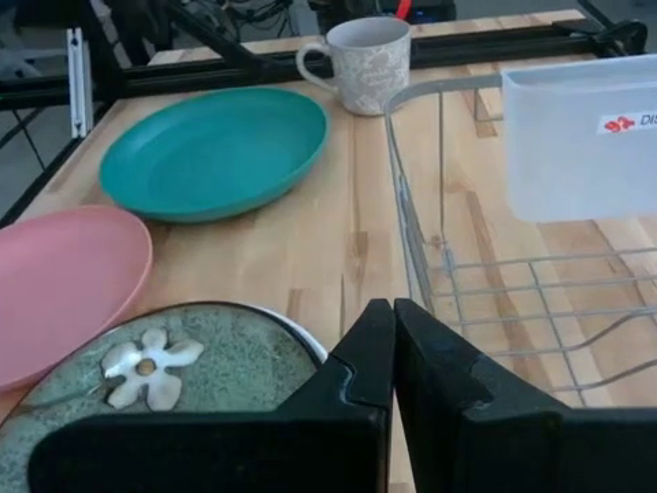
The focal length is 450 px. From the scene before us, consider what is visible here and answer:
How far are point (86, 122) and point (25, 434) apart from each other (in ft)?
1.61

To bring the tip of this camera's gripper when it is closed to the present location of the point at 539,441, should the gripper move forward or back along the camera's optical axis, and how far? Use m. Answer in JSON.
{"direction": "back", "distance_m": 0.069}

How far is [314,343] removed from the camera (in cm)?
30.1

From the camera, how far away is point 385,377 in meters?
0.07

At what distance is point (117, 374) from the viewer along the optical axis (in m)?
0.32

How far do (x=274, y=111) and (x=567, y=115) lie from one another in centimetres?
39.5

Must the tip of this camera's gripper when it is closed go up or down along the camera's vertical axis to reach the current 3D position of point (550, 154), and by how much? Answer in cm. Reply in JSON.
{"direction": "up", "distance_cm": 7.8}

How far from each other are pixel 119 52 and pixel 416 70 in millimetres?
460

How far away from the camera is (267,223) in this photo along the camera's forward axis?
1.462 ft

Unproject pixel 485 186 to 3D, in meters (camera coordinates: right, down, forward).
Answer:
(0.157, -0.060, 0.435)

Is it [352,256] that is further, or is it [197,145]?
[197,145]

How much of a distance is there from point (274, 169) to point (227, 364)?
0.25 m

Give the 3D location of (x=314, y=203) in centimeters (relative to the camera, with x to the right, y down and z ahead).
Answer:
(-1.4, -4.4, 45.9)

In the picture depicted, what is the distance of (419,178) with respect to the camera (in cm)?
46.2

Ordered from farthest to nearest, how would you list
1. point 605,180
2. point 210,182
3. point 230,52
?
point 230,52 > point 210,182 > point 605,180

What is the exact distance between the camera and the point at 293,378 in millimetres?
290

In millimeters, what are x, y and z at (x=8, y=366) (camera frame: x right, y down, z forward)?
(-240, 90, 354)

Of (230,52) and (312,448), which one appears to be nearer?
(312,448)

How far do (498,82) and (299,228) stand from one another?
21.9 centimetres

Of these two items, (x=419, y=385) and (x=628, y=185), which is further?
(x=628, y=185)

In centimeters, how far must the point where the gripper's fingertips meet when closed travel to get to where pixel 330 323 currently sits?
24.1

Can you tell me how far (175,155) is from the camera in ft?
1.83

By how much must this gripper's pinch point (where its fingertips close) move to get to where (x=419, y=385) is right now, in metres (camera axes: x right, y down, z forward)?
(-0.003, 0.006, -0.030)

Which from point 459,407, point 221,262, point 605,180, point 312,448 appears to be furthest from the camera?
point 221,262

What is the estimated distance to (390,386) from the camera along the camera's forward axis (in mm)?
66

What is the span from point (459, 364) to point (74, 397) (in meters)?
0.31

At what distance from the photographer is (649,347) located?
0.935ft
